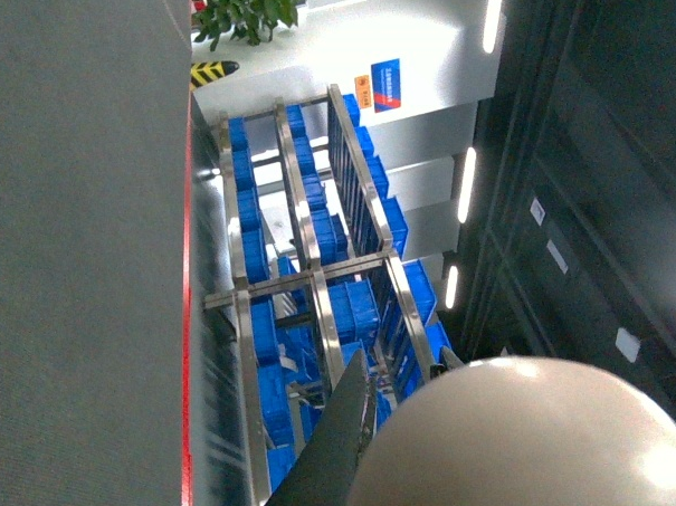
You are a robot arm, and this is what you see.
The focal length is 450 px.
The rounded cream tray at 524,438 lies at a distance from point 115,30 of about 32 in.
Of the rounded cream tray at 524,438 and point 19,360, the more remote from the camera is point 19,360.
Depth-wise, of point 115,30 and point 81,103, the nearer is point 81,103.
